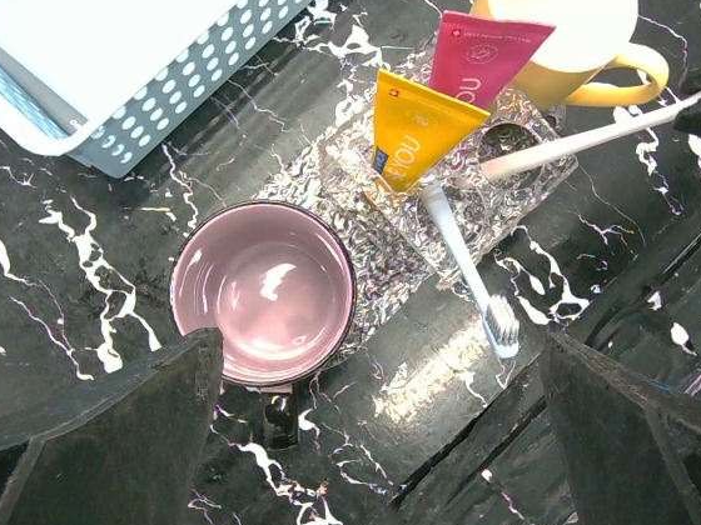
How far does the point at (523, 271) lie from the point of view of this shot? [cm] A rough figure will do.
36 cm from the camera.
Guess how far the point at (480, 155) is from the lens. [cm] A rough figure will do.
Somewhere near 28 cm.
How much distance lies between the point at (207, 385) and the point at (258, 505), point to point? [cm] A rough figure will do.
About 23 cm, straight-line.
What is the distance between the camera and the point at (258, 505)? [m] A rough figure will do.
Roughly 0.33 m from the viewpoint.
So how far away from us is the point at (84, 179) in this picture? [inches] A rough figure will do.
The camera is 14 in from the point at (84, 179).
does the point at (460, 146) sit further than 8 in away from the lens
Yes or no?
yes
